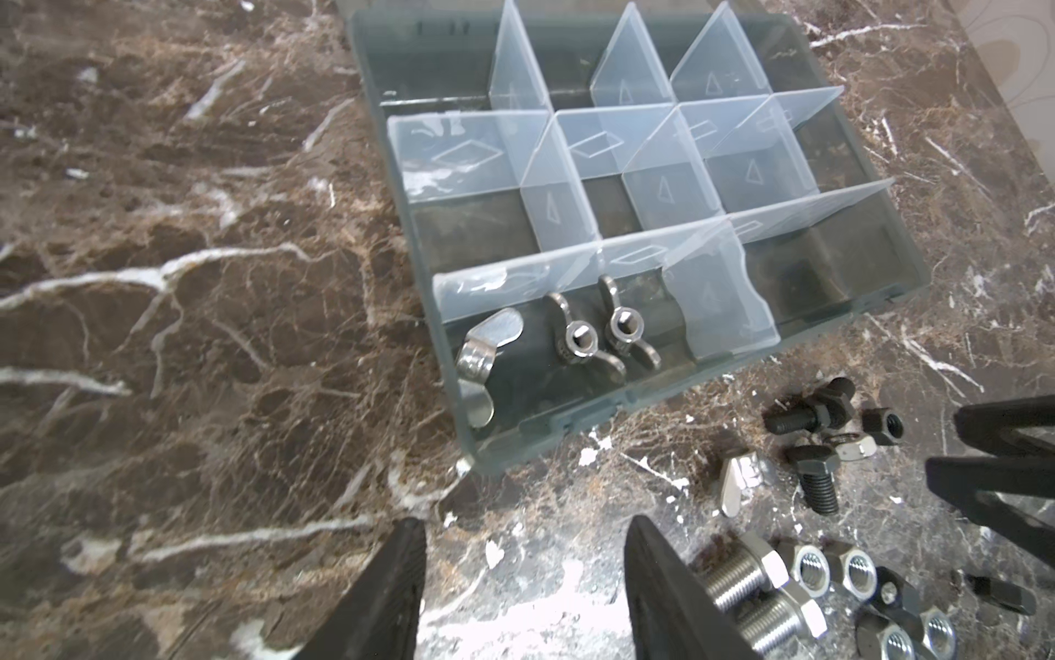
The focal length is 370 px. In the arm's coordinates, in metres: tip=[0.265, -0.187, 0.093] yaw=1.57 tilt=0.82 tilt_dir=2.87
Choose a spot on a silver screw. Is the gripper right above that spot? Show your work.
Silver screw: at (756, 569)
Spot straight below the gripper: (473, 501)
Offset right in the image ≈ 0.138 m
Offset up in the image ≈ -0.032 m
Image right, in the arm's axes = (cos(yaw), sin(yaw)) = (cos(1.57), sin(1.57)) = (0.001, 1.000)
Image up, in the arm's axes = (-sin(yaw), cos(yaw)) = (-1.000, 0.001)
Move = offset right × image right + offset up × image up = 0.138 × (0.001, 1.000) + (-0.032) × (-1.000, 0.001) = (0.032, 0.138) m
Goal = tip + move = (0.265, -0.187) + (0.032, 0.138) = (0.297, -0.049) m
Length of the move = √(0.032² + 0.138²) = 0.142 m
Lined up (within 0.02 m)? 0.142 ≥ 0.02, so no
